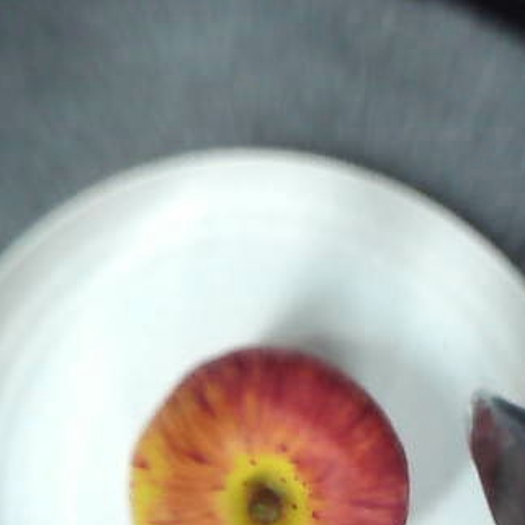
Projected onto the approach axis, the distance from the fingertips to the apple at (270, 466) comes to 2.6 centimeters.
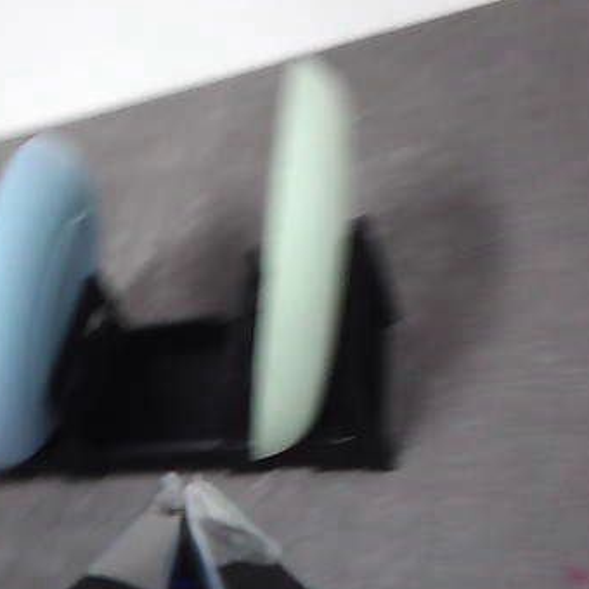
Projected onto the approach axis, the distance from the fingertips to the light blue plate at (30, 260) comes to 24.9 centimeters.
